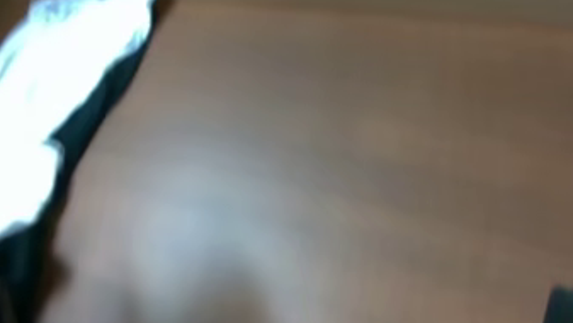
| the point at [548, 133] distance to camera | 49.0 centimeters. |
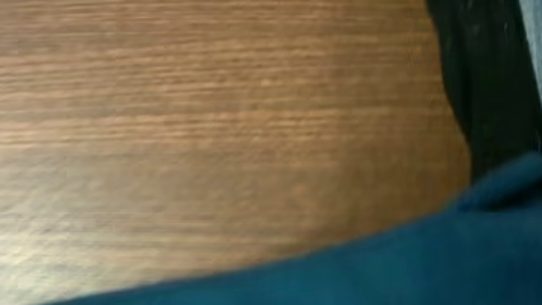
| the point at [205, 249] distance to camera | 16.3 centimeters. |
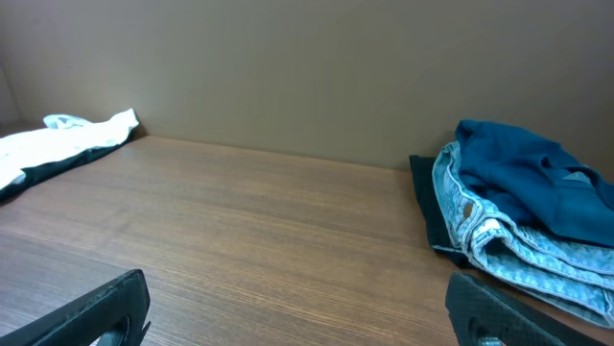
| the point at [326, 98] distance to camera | 59.0 centimeters. |
